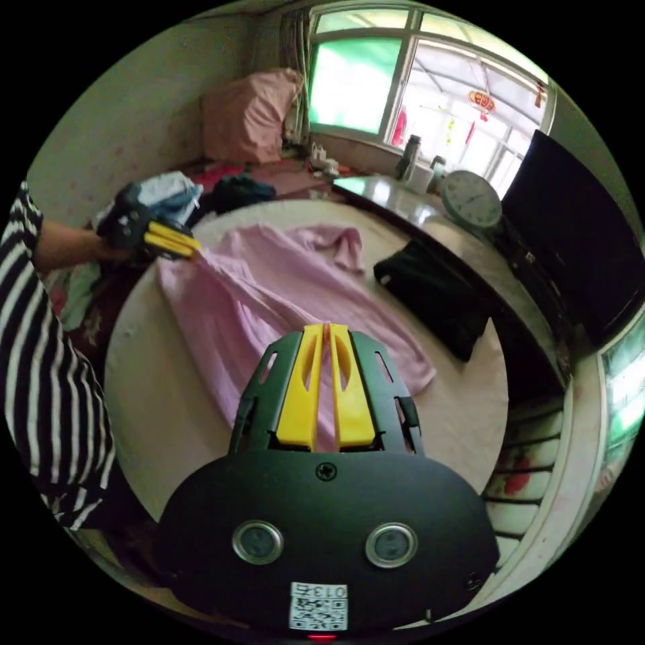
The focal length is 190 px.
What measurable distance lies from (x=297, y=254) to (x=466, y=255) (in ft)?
1.781

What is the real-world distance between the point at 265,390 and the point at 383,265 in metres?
0.403

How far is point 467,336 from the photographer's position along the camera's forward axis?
13.68 inches

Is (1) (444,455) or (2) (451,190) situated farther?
(2) (451,190)

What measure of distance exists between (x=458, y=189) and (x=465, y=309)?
2.183 feet

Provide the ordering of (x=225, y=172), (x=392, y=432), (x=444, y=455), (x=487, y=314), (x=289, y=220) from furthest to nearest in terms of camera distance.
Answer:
(x=225, y=172), (x=289, y=220), (x=487, y=314), (x=444, y=455), (x=392, y=432)

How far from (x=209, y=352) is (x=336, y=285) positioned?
0.907ft

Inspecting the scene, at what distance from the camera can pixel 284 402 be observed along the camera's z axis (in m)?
0.071

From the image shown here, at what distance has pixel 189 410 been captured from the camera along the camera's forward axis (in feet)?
0.793

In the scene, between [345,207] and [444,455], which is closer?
[444,455]

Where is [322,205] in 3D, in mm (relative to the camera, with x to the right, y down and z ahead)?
(-5, -433, 586)

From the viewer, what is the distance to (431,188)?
0.735 m

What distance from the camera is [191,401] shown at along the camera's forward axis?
24.9 centimetres

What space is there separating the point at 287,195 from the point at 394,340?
78.7cm

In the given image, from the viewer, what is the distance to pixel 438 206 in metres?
0.678

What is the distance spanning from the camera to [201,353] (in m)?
0.276

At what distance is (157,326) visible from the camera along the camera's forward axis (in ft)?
0.996

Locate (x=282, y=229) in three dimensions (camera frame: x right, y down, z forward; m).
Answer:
(-0.119, -0.281, 0.488)

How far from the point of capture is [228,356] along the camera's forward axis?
0.279 meters

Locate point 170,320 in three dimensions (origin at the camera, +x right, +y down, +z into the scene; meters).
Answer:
(-0.319, -0.016, 0.313)

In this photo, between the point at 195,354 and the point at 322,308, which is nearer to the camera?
the point at 195,354

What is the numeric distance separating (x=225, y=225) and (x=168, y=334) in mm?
376

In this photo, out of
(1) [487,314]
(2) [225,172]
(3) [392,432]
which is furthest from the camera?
(2) [225,172]
